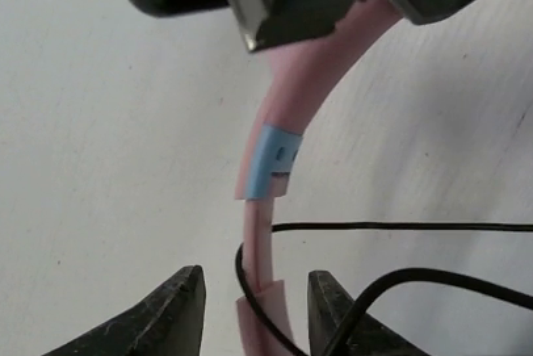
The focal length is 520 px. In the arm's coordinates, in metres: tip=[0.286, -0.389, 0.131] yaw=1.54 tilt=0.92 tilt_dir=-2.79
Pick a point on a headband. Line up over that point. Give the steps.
Headband: pixel (294, 100)
Where the gripper would land: (264, 277)
Offset right in the image ≈ 0.011 m
Offset up in the image ≈ 0.051 m
Image right, in the arm's axes = (cos(yaw), sin(yaw)) = (cos(1.54), sin(1.54)) = (0.031, 1.000)
Image up, in the arm's axes = (-sin(yaw), cos(yaw)) = (-1.000, 0.031)
Move = offset right × image right + offset up × image up = 0.011 × (0.031, 1.000) + 0.051 × (-1.000, 0.031) = (-0.051, 0.013) m
New position = tip + move = (0.286, -0.389) + (-0.051, 0.013) = (0.235, -0.376) m
Distance to move = √((-0.051)² + 0.013²) = 0.053 m
Lined up to begin with (within 0.02 m)? 0.053 ≥ 0.02, so no
